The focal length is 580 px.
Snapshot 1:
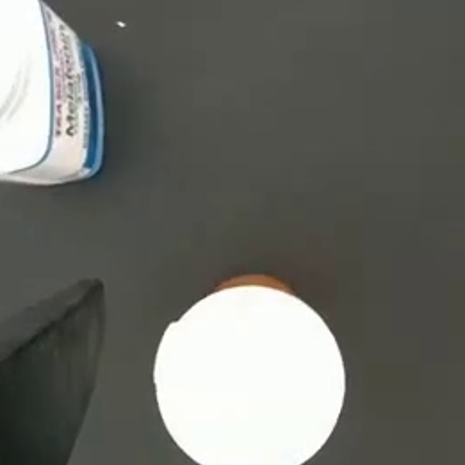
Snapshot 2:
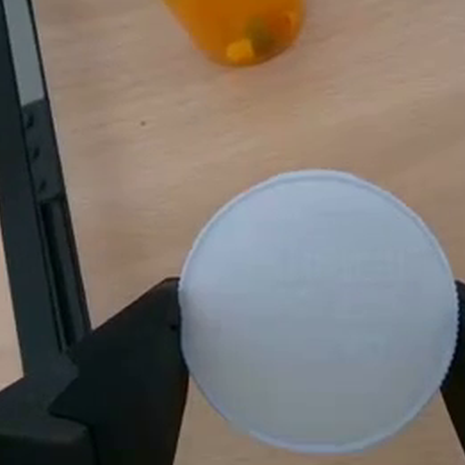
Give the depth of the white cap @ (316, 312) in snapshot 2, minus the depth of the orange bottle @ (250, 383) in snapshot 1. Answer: -4.5 centimetres
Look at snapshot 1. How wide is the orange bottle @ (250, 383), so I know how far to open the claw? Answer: 4.4 centimetres
